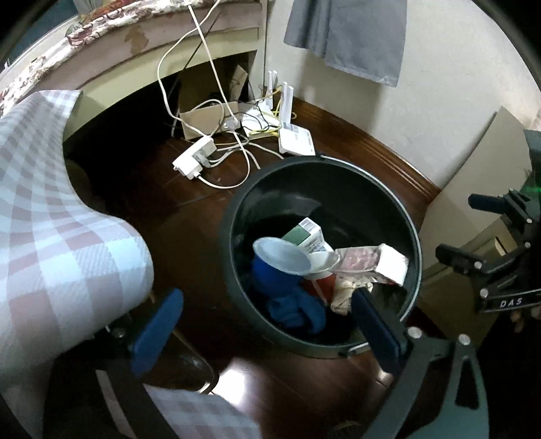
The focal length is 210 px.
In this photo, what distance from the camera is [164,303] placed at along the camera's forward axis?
0.088m

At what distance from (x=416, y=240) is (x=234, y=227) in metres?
0.222

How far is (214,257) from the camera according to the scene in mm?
451

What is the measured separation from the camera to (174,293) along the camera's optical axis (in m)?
0.099

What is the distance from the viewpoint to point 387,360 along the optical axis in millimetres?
63

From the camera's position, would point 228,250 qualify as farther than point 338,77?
No

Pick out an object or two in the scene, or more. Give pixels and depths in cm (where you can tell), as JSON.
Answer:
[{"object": "white packet", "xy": [375, 263], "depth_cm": 20.7}, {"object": "green-and-white carton", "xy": [305, 236], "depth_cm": 34.6}, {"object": "round dark trash bin", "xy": [411, 236], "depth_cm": 21.3}, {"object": "power strip", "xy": [194, 157], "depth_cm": 53.8}, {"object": "checked cloth", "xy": [61, 229]}, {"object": "router", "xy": [295, 136], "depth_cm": 59.3}]

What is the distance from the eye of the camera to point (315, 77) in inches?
21.97

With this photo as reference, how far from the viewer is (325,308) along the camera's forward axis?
311mm

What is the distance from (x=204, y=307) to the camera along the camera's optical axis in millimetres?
396

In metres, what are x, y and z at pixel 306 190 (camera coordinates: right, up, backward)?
(0.066, 0.061, -0.313)

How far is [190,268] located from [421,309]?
572 millimetres

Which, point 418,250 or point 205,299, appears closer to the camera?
point 418,250

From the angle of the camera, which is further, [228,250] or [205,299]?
[205,299]

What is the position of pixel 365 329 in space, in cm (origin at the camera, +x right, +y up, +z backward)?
(5.1, -5.1, -8.8)

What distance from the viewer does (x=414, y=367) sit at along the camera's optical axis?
4.4cm

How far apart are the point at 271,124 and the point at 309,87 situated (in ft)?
0.696

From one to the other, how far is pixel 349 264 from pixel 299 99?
0.690m
